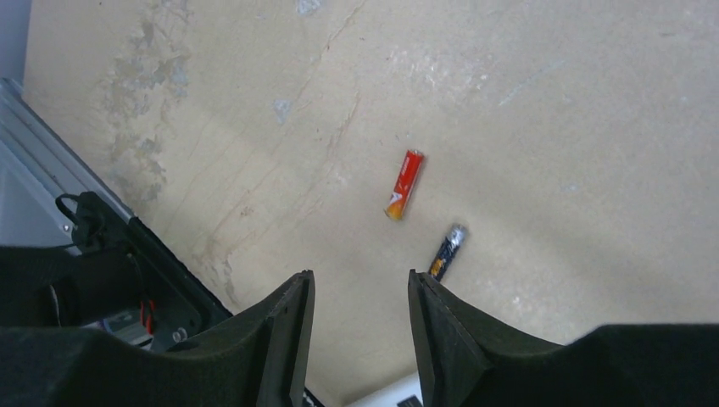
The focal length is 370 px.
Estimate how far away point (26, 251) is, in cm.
26.6
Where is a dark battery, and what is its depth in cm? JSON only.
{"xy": [455, 236], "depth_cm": 21.0}
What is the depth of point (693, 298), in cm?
17.2
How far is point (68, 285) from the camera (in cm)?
28.4
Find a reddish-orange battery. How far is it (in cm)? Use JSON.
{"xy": [415, 157], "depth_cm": 21.3}
